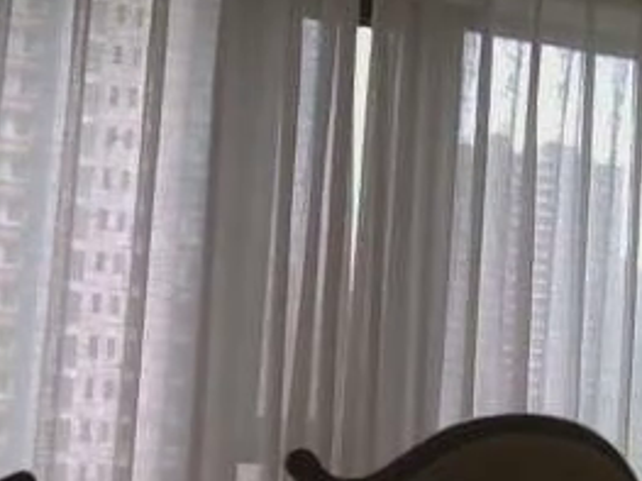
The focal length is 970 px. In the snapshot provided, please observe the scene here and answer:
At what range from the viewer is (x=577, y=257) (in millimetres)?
2824

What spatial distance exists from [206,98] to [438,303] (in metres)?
0.839

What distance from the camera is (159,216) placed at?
248.4 cm

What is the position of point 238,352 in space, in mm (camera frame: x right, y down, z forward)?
(-217, 294, 2494)

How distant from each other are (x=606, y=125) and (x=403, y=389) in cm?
99.8

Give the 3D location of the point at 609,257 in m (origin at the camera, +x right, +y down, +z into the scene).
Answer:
(0.834, 0.055, 2.849)

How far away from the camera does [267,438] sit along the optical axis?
2.481 m

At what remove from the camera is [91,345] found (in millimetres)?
2385

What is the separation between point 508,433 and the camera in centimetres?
202.1

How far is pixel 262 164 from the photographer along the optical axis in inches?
101.77

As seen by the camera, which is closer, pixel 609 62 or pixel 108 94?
pixel 108 94

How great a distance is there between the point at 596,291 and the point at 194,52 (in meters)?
1.321

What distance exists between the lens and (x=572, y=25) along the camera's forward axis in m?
2.931

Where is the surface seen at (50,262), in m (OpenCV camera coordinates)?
(-0.677, 0.056, 2.387)

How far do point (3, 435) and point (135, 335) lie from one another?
408 millimetres

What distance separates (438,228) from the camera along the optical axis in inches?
107.27

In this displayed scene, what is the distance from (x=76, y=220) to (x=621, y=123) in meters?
1.603

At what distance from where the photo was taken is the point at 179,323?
2.457 meters

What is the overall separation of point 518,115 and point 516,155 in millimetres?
114
